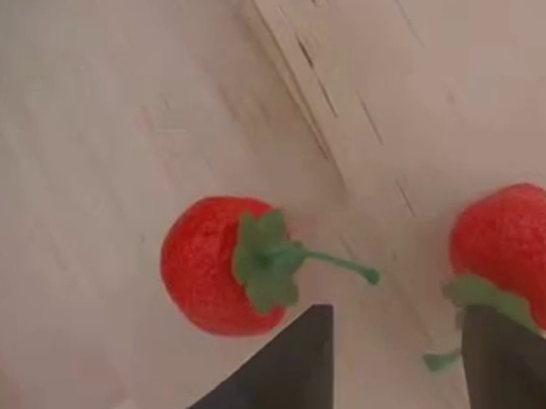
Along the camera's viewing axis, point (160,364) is 18.4 centimetres out.
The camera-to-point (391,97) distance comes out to 17.4 centimetres.
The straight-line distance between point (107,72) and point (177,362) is 9.5 centimetres.
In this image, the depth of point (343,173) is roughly 17.6 centimetres.
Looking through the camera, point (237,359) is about 18.0 centimetres away.
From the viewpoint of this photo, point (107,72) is 19.0 centimetres away.
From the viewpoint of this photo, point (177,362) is 18.3 centimetres away.
